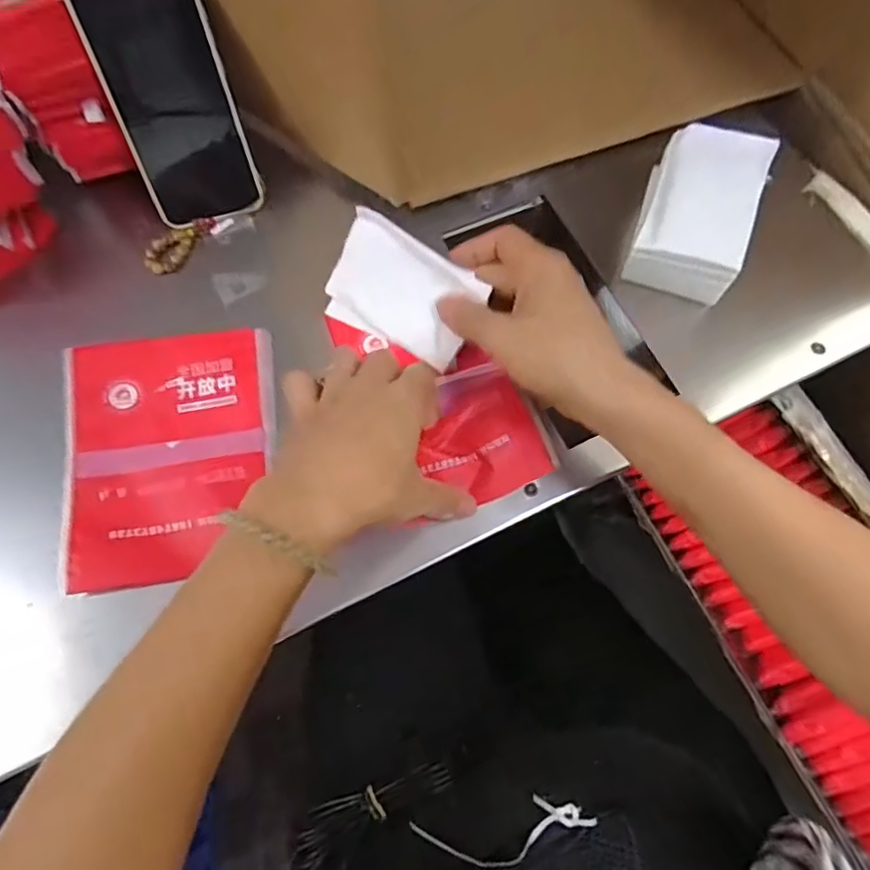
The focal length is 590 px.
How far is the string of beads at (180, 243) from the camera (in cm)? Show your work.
Edge pixels: (201, 219), (157, 275)
Physical size ≈ 5.2 cm
Apparent size = √((201 − 157)² + (275 − 219)²) = 71 px
Distance from the camera = focal length × physical size ÷ apparent size = 590 × 5.2 ÷ 71 = 43.2 cm
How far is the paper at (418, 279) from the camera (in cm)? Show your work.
Edge pixels: (351, 225), (487, 302)
Physical size ≈ 10.1 cm
Apparent size = √((487 − 351)² + (302 − 225)²) = 156 px
Distance from the camera = focal length × physical size ÷ apparent size = 590 × 10.1 ÷ 156 = 38.2 cm
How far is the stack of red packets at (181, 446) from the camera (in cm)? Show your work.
Edge pixels: (170, 336), (168, 582)
Physical size ≈ 15.4 cm
Apparent size = √((170 − 168)² + (582 − 336)²) = 246 px
Distance from the camera = focal length × physical size ÷ apparent size = 590 × 15.4 ÷ 246 = 36.9 cm
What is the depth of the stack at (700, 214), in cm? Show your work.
Edge pixels: (724, 128), (673, 295)
Physical size ≈ 11.7 cm
Apparent size = √((724 − 673)² + (295 − 128)²) = 175 px
Distance from the camera = focal length × physical size ÷ apparent size = 590 × 11.7 ÷ 175 = 39.4 cm
